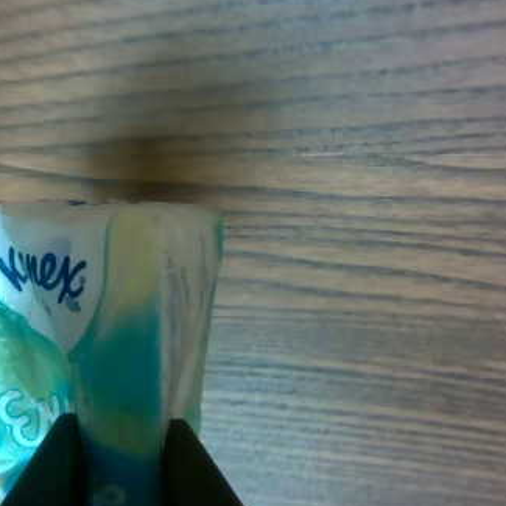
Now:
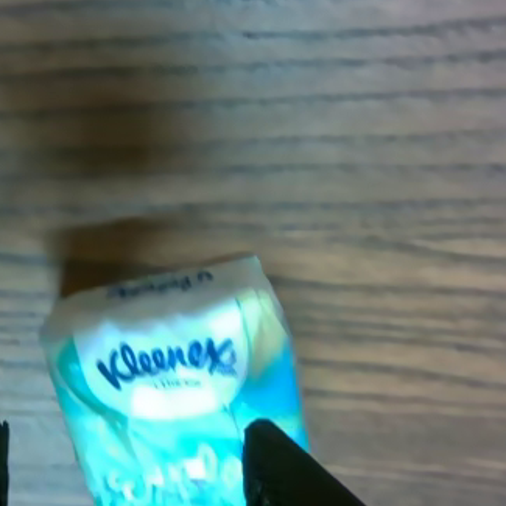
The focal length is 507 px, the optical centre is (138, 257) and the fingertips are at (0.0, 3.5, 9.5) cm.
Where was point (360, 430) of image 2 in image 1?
[380, 330]
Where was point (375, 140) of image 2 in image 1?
[370, 74]
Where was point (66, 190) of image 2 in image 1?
[130, 127]
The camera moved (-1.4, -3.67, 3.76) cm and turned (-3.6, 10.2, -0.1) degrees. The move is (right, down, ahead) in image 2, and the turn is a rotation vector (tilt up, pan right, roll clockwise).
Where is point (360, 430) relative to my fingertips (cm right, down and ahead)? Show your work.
Match in image 1: (380, 330)
Lens distortion: small
With the camera's turn undone = (380, 330) rotated by (3.6, -10.2, 0.1) degrees = (276, 294)
Parallax in y = 294 - 430 = -136 px
Pixels from centre = 294 - 257 = 37 px
Depth = (focal length * move down - pixels from centre * move ahead) / parallax = (507 * (-3.67) - 37 * 3.76) / (-136) = (-1860.69 - 139.12) / (-136) = -1999.81 / (-136) = 14.7 cm
Right of the camera = (x - centre x) * depth / focal length = (360 - 138) * 14.7 / 507 = 6.4 cm
Down from the camera = (y - centre y) * depth / focal length = (430 - 257) * 14.7 / 507 = 5.0 cm
From the fingertips = (right, down, depth) - fingertips = (6.4, 5.0, 14.7) - (0.0, 3.5, 9.5) = (6.4, 1.5, 5.2) cm
Between the fingers? no
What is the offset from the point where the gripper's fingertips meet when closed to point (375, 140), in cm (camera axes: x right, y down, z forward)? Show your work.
Match in image 1: (370, 74)
Lens distortion: small
With the camera's turn undone = (370, 74) rotated by (3.6, -10.2, 0.1) degrees = (272, 50)
Parallax in x = 272 - 375 = -103 px
Pixels from centre = 272 - 138 = 134 px
Depth = (focal length * move right - pixels from centre * move ahead) / parallax = (507 * (-1.4) - 134 * 3.76) / (-103) = (-709.8 - 503.84) / (-103) = -1213.64 / (-103) = 11.8 cm
Right of the camera = (x - centre x) * depth / focal length = (375 - 138) * 11.8 / 507 = 5.5 cm
Down from the camera = (y - centre y) * depth / focal length = (140 - 257) * 11.8 / 507 = -2.7 cm
From the fingertips = (right, down, depth) - fingertips = (5.5, -2.7, 11.8) - (0.0, 3.5, 9.5) = (5.5, -6.2, 2.3) cm
Between the fingers? no
